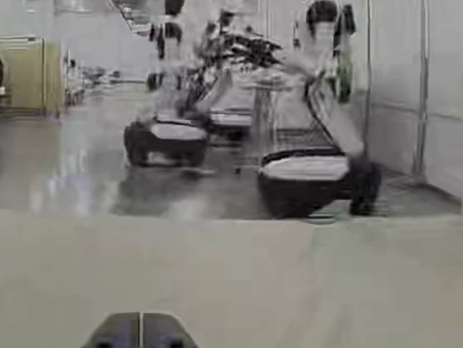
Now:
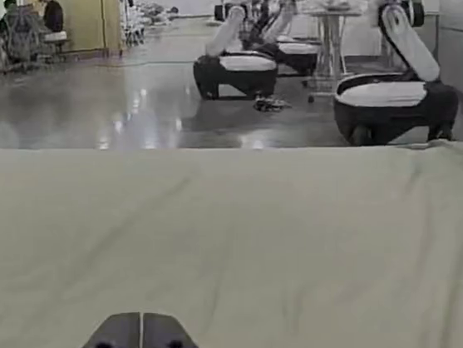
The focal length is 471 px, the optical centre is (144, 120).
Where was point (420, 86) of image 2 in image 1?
[343, 161]
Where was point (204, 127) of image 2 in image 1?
[132, 193]
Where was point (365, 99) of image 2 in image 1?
[287, 172]
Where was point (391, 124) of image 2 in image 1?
[312, 197]
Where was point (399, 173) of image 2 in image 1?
[295, 247]
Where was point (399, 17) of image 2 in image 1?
[325, 94]
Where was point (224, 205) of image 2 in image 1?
[115, 270]
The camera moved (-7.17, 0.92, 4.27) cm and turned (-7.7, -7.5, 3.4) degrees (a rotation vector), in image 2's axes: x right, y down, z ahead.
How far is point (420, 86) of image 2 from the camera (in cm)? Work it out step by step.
Match in image 1: (343, 161)
Lens distortion: too large to triangulate
Depth ~ 234.2 cm
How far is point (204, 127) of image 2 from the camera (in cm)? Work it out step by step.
Match in image 1: (132, 193)
Lens distortion: small
Corrected for the turn = (132, 193) rotated by (7.7, 7.5, -3.4) degrees = (196, 128)
Shift in x = 196 - 204 = -8 px, too small to triangulate
Depth ~ 338.0 cm
